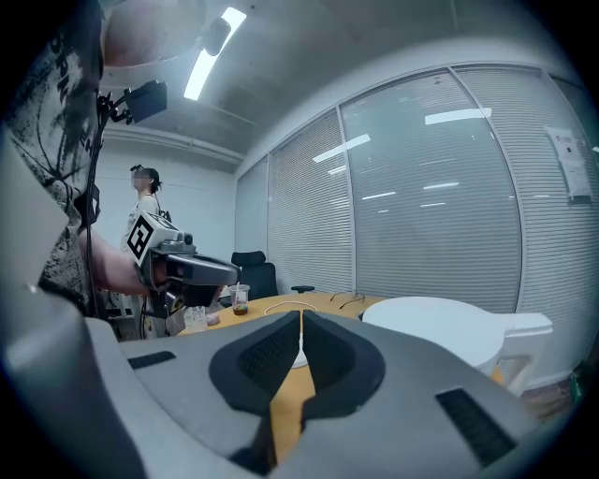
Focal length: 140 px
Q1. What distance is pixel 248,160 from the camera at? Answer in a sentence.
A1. The estimated depth of pixel 248,160 from the camera is 221.0 centimetres.

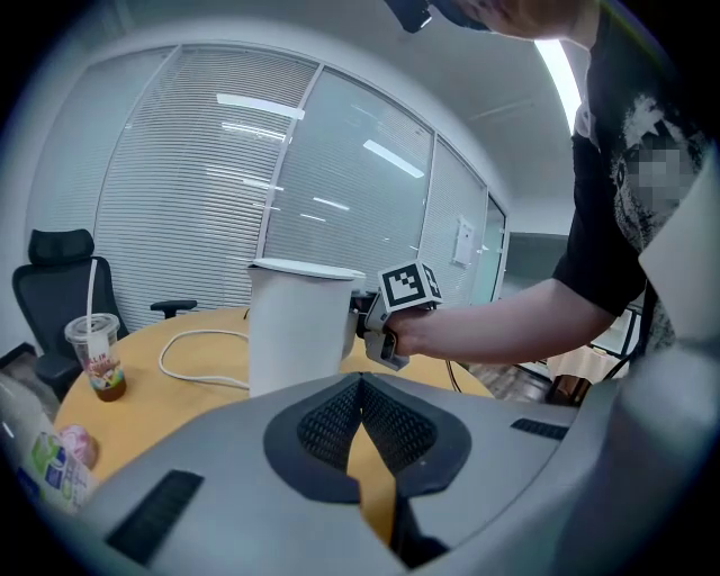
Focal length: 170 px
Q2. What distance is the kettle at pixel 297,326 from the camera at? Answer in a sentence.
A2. The estimated depth of the kettle at pixel 297,326 from the camera is 17.3 centimetres.

